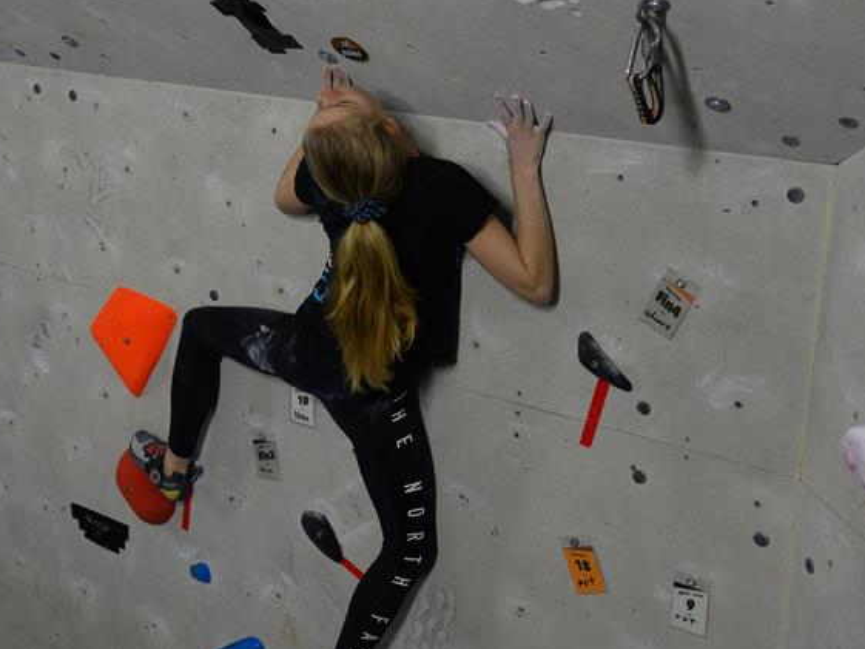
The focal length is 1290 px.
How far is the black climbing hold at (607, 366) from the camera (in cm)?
200.6
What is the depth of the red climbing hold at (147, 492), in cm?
276.8
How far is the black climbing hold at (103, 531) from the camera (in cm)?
293.2
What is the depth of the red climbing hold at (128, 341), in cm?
268.6
